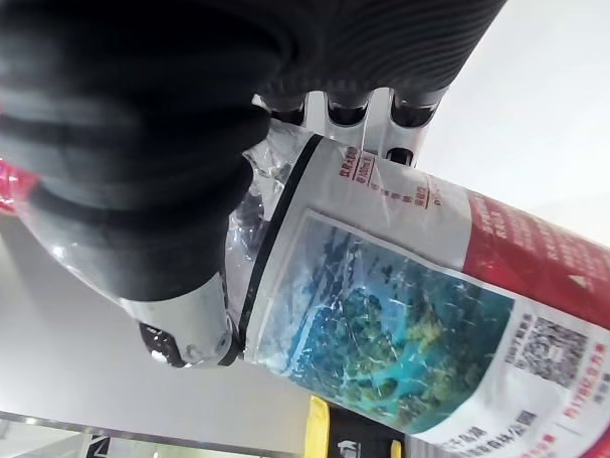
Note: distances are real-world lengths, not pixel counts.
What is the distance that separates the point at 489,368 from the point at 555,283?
0.096 ft

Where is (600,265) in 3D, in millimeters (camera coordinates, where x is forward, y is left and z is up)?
(88, -84, -10)

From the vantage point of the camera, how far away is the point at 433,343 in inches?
3.11

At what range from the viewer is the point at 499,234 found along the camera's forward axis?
0.09 metres

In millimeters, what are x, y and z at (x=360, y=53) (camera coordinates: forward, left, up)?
(65, -11, 36)

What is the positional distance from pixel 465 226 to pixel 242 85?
0.07 m

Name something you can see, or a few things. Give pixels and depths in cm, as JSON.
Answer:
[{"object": "red-and-green label", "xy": [407, 314], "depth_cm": 8.1}]

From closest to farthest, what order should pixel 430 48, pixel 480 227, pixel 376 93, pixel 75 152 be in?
pixel 75 152
pixel 430 48
pixel 480 227
pixel 376 93

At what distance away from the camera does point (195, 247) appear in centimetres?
5.7

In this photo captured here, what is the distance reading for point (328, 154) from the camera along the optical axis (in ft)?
0.31

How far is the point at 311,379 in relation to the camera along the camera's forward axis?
3.57 inches

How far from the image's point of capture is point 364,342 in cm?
8.2

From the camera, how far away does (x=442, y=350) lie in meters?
0.08

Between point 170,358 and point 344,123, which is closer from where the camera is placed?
point 170,358

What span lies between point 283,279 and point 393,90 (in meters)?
0.06

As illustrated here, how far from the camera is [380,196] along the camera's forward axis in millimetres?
91

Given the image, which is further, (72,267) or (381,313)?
(381,313)

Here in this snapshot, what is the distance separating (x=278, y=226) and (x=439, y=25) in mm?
57
